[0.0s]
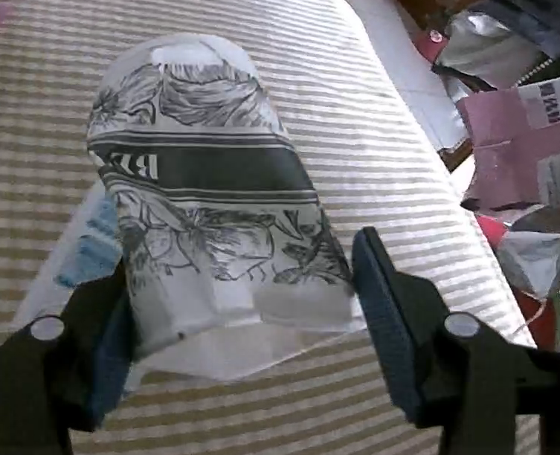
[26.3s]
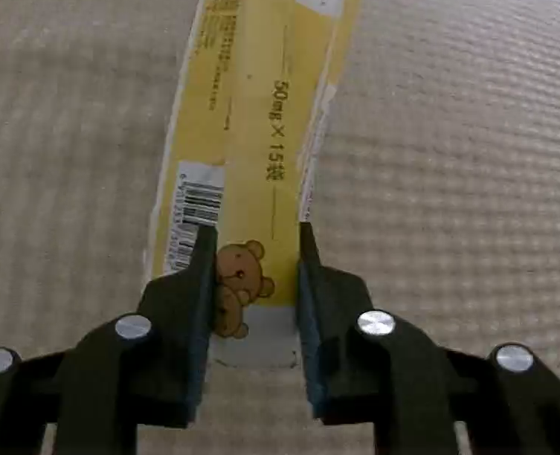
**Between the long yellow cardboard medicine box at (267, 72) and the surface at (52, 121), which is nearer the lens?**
the long yellow cardboard medicine box at (267, 72)

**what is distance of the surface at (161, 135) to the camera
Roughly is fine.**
186 millimetres

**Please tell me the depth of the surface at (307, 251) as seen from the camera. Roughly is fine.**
109 millimetres

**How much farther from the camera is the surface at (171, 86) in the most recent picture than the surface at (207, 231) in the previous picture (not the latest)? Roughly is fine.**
98 millimetres

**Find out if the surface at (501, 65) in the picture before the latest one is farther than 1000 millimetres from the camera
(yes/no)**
no

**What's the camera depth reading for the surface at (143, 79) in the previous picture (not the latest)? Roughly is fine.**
114 millimetres

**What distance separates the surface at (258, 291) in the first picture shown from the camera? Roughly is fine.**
95 millimetres

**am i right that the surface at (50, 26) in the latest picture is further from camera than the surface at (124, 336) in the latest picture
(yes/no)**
yes

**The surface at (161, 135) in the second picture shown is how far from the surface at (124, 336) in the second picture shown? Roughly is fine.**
126 millimetres

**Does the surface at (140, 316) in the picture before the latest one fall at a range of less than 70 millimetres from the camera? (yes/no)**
no

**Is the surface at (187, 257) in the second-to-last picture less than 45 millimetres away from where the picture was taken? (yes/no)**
no

